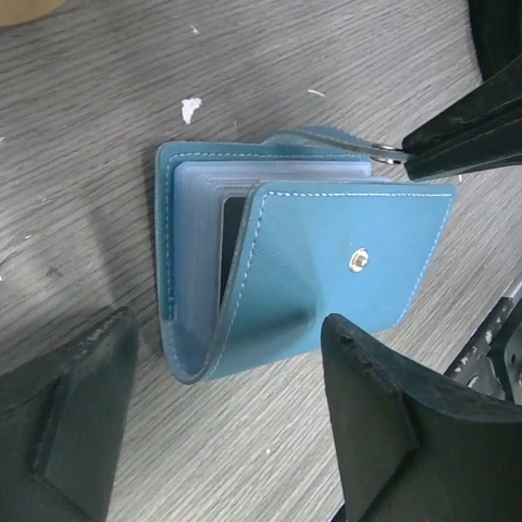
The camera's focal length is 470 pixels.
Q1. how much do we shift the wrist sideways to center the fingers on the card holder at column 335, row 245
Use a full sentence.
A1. To be in line with the card holder, the fingertips should slide 33 mm right.

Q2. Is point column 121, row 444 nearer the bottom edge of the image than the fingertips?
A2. Yes.

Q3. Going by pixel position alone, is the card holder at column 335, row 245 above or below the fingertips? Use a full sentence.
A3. In the camera image, the card holder at column 335, row 245 is above the fingertips.

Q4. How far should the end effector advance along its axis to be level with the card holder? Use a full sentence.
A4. Looking down the gripper's axis, the fingertips are behind the card holder by 14 mm.

